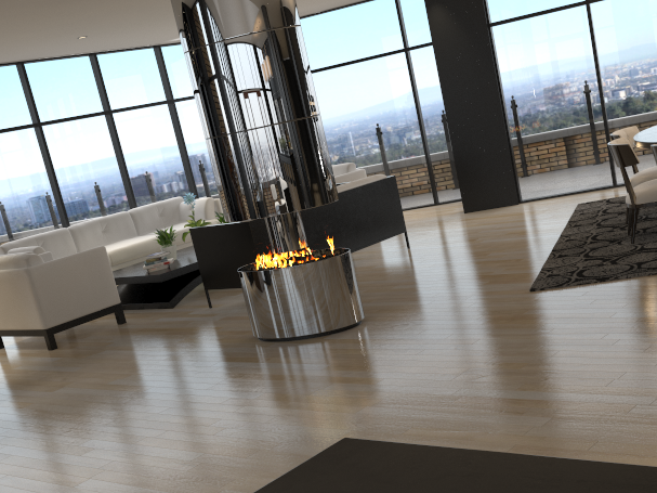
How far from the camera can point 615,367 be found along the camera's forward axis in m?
4.63

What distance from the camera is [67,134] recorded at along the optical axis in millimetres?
11570

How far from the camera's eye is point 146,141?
12.4 m

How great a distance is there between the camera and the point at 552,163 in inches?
432

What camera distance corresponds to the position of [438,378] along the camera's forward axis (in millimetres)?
5100

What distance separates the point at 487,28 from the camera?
10.8 metres

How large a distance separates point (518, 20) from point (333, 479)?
1021 centimetres

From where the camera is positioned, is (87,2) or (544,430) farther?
(87,2)

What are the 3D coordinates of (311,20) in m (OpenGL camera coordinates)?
(-0.22, 2.95, -12.88)

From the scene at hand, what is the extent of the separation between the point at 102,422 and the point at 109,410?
0.24 metres

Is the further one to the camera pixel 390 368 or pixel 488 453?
pixel 390 368

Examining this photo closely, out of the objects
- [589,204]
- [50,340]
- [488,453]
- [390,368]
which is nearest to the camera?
[488,453]

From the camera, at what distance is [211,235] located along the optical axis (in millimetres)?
8516

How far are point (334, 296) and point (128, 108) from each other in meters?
6.39

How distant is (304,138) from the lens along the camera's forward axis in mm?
6502

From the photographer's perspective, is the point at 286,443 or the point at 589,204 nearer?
the point at 286,443

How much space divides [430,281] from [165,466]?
3.61 meters

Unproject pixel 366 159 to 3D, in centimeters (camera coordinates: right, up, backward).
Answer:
(51, 116, -1301)

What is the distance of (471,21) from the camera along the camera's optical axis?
428 inches

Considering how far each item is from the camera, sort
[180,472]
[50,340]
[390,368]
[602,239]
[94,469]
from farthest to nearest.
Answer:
[50,340] > [602,239] > [390,368] > [94,469] > [180,472]

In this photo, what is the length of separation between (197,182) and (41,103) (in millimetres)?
2344

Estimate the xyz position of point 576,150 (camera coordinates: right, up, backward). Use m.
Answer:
(2.81, 1.09, -10.86)

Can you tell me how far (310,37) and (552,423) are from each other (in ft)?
31.5
